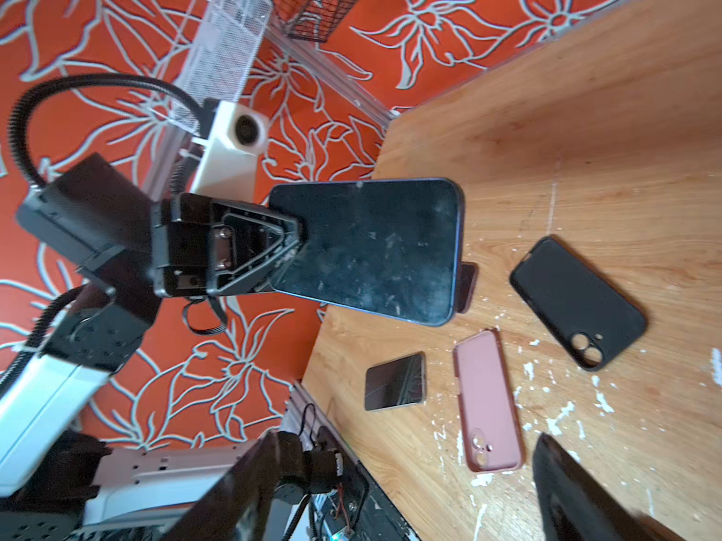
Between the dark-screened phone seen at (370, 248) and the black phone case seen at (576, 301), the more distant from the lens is the black phone case.
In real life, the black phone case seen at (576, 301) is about 15.0 centimetres long.
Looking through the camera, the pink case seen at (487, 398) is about 39.2 centimetres away.
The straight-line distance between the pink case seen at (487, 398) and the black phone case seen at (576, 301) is 15.3 centimetres.
